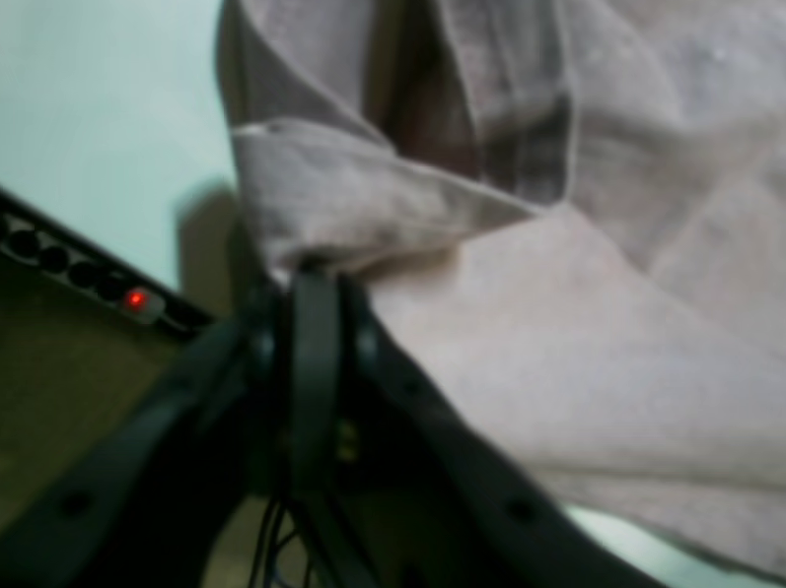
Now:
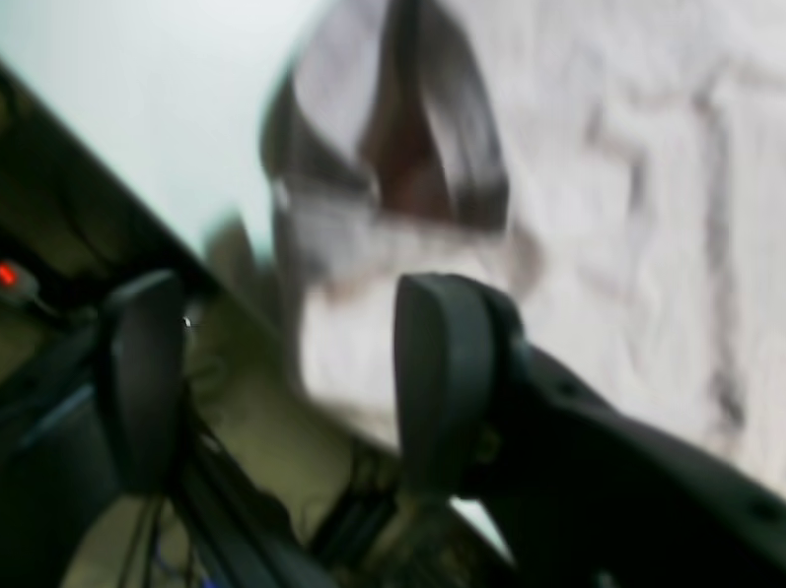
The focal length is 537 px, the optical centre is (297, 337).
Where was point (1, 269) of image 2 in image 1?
[135, 296]
